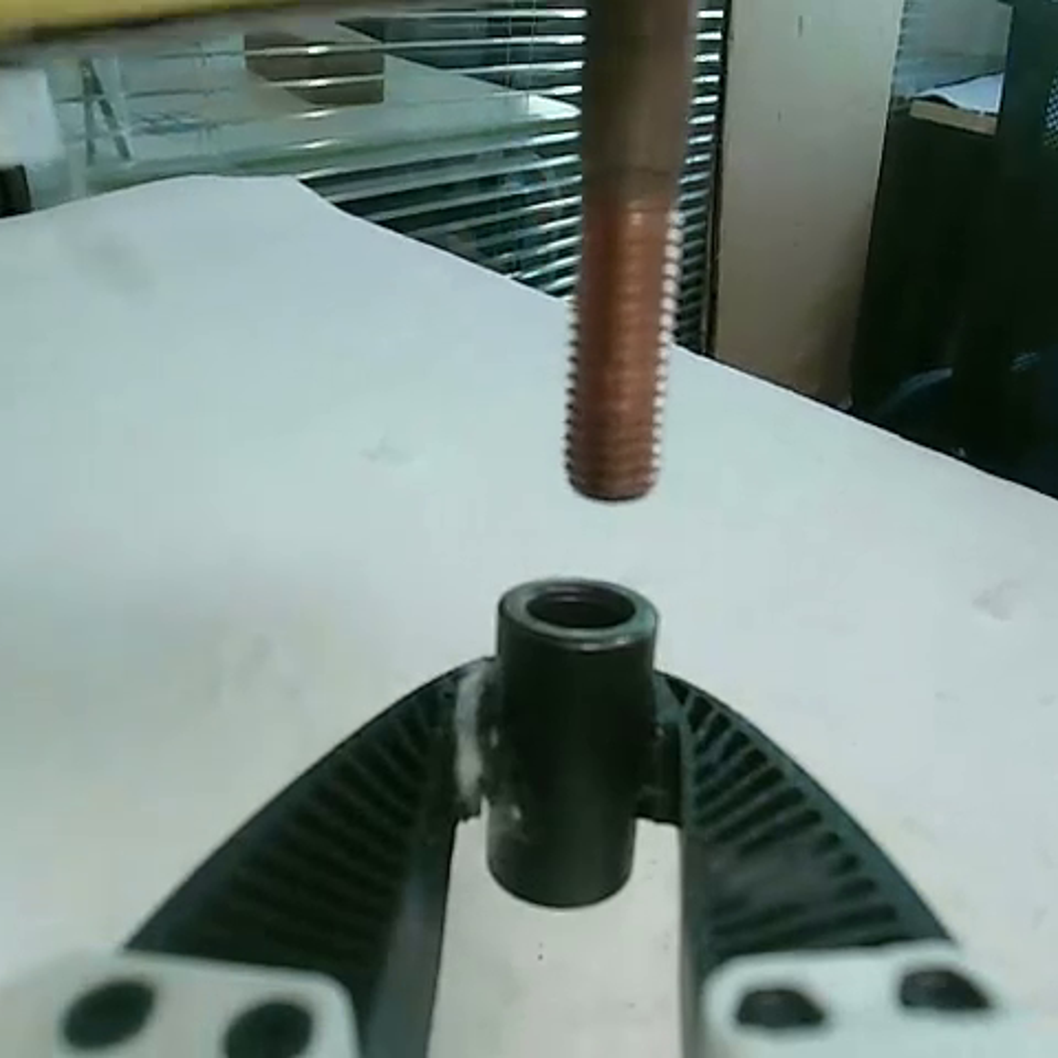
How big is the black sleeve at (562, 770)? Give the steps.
True span ~ 4.2 cm
Edges: (552, 906), (577, 581)
Apparent span = sqrt((577 - 552)**2 + (906 - 581)**2) = 326 px
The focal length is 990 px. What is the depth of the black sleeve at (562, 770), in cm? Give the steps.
Depth = focal length * true span / apparent span = 990 * 4.2 / 326 = 12.8 cm
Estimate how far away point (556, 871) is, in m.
0.127
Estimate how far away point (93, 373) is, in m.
0.441
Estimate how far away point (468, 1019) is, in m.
0.219
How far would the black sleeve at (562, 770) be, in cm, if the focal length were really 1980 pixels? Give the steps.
Depth = focal length * true span / apparent span = 1980 * 4.2 / 326 = 25.5 cm
